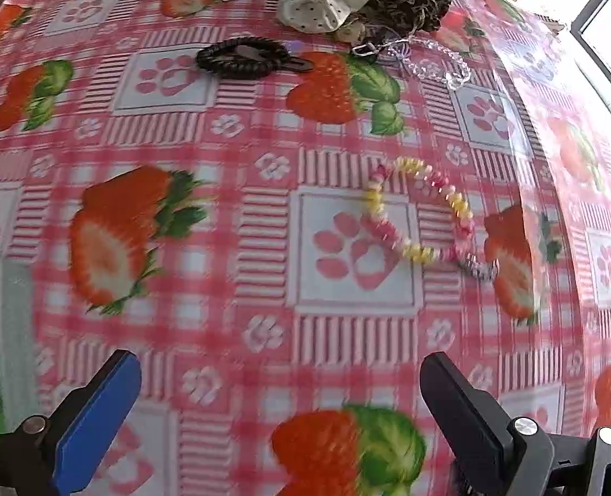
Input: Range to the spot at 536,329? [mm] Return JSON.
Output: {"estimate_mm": 189}
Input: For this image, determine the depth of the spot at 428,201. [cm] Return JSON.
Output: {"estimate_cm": 20.4}
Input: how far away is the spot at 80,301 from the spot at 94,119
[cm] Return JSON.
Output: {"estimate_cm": 12.6}
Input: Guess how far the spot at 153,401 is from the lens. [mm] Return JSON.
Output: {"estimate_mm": 146}
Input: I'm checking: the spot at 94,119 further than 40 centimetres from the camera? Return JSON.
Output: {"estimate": false}
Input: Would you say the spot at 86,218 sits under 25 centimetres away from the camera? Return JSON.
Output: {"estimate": true}
